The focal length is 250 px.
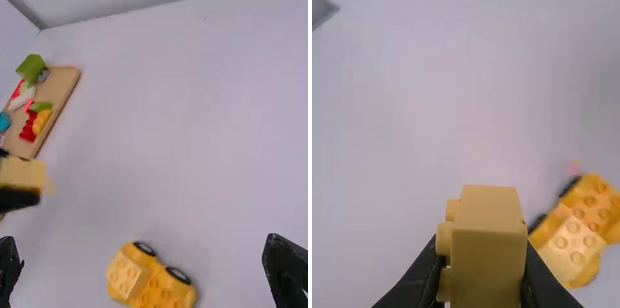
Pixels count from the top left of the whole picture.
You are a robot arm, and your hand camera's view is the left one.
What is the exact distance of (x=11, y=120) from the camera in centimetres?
61.6

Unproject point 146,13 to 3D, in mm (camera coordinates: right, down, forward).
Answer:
(-15, -282, 503)

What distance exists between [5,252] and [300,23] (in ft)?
1.209

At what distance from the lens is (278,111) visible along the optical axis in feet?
0.903

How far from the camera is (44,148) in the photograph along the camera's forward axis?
19.38 inches

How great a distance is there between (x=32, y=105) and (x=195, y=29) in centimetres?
35.4

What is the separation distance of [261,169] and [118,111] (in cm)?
24.5

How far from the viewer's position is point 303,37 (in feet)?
0.974

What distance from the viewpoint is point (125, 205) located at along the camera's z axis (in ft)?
1.081

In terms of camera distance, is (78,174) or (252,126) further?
(78,174)

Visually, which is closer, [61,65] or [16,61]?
[61,65]

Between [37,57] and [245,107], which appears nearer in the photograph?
[245,107]

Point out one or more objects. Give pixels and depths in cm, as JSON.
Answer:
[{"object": "paler studded block", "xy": [127, 278], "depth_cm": 24.1}]

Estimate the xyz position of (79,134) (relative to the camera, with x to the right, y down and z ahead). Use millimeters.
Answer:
(-134, -35, 447)

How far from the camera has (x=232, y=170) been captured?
0.275 metres

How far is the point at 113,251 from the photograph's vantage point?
0.309m

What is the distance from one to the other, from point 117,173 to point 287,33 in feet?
0.914

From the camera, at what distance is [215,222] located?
0.855 ft
